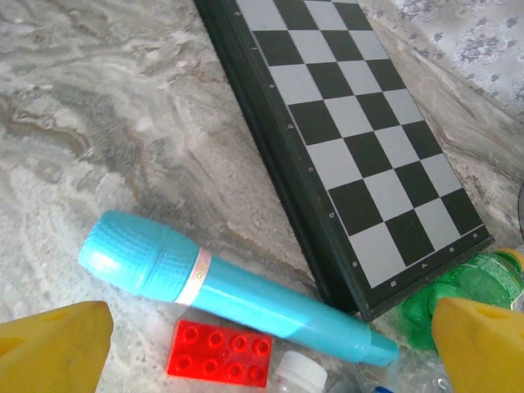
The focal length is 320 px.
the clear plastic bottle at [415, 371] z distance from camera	0.24 meters
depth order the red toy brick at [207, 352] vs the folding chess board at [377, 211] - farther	the folding chess board
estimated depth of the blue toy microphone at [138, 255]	0.18 meters
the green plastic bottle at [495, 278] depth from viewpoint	0.26 meters
